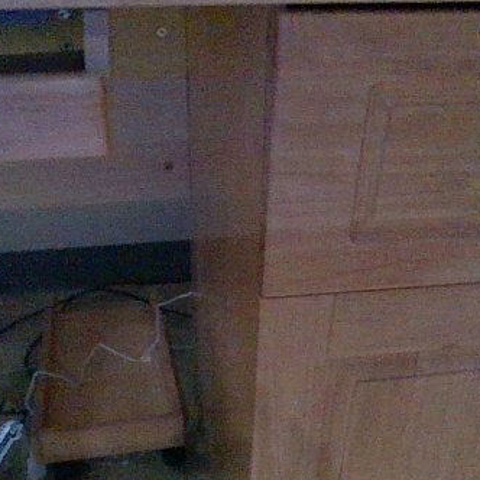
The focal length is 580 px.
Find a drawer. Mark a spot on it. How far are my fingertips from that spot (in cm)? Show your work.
Where the fingertips would meet: at (255, 445), depth ≈ 10.0 cm
Drawer: at (414, 117), depth ≈ 37.5 cm
Ahead = object depth - fingertip depth = 37.5 - 10.0 = 27.5 cm
Right of the fingertips ≈ 12.6 cm
Down from the fingertips ≈ -15.2 cm
Straight-line distance = √(ahead² + right² + down²) = √(27.5² + 12.6² + (-15.2)²) = 33.9 cm
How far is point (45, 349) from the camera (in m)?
1.09
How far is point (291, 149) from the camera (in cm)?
37.6
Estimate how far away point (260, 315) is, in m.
0.45
